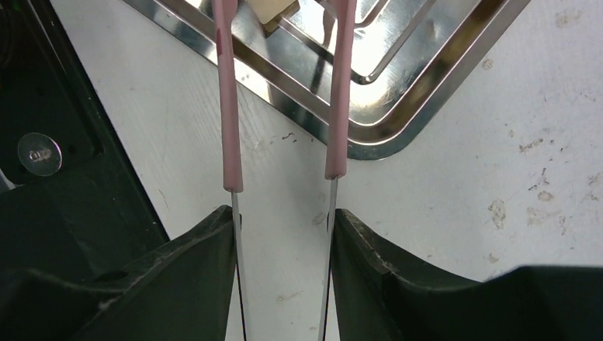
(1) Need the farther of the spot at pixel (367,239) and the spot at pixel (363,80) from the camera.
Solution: the spot at pixel (363,80)
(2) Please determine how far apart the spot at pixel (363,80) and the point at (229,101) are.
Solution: 11.2 cm
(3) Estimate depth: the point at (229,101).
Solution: 12.5 cm
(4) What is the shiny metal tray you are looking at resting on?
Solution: The tray is on a white surface with stains on it.
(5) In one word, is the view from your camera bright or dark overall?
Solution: Bright
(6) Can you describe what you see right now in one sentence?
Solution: My two thin, pink-covered gripper fingers reach over a stained white surface toward a shiny metal tray with a tan object in it, with a dark object off to the left.
